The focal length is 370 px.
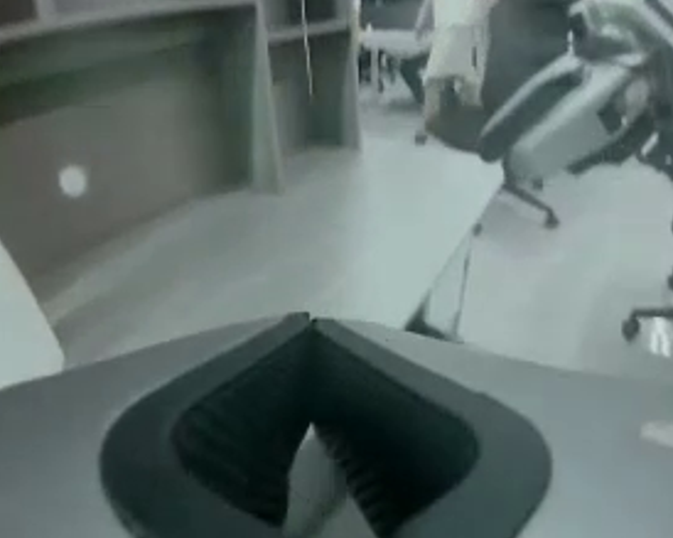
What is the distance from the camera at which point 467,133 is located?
167.4 centimetres

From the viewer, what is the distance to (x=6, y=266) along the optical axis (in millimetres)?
304

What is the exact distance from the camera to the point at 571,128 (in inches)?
7.46

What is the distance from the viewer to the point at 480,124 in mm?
1746

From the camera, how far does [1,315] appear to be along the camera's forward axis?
0.294m

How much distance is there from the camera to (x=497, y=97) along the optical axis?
1786 millimetres

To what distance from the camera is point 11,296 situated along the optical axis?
0.307 metres
